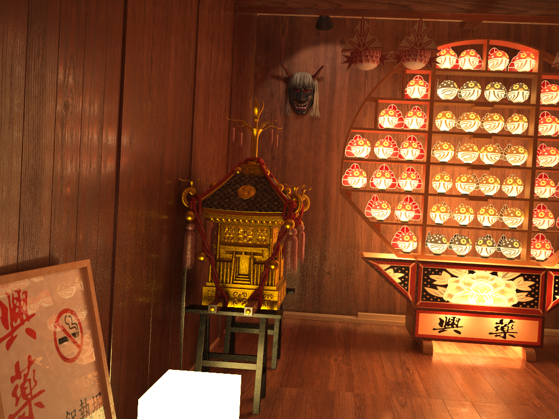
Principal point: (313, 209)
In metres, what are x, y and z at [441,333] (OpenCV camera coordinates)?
(0.88, 0.85, 3.30)

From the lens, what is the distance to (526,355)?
126 inches

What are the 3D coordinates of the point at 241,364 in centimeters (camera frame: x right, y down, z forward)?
(-34, 72, 225)

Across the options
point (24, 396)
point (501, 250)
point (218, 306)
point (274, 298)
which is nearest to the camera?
point (24, 396)

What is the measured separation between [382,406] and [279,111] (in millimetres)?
2566

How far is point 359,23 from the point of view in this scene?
3.12m

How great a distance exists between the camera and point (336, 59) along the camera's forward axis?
4054mm

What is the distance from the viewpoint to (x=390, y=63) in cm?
403

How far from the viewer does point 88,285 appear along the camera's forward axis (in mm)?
1380

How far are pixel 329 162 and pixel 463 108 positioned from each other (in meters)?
1.19

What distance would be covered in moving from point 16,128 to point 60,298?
444mm

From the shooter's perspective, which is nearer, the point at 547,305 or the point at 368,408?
the point at 368,408

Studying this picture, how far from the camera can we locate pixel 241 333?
3.49m

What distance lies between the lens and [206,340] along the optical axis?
2347 mm

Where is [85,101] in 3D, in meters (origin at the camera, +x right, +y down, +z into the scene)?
(-0.69, -0.33, 1.46)

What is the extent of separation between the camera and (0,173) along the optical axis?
3.63 ft

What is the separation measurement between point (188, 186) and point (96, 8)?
1.11 meters

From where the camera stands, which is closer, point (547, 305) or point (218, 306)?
point (218, 306)

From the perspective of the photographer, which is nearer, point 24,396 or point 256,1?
point 24,396

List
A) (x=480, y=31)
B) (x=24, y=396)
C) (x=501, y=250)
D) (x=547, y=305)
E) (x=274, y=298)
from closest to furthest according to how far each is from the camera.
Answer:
1. (x=24, y=396)
2. (x=274, y=298)
3. (x=547, y=305)
4. (x=501, y=250)
5. (x=480, y=31)

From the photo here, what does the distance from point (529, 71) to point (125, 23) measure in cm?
287

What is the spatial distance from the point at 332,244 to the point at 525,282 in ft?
5.01

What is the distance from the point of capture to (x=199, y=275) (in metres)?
2.78
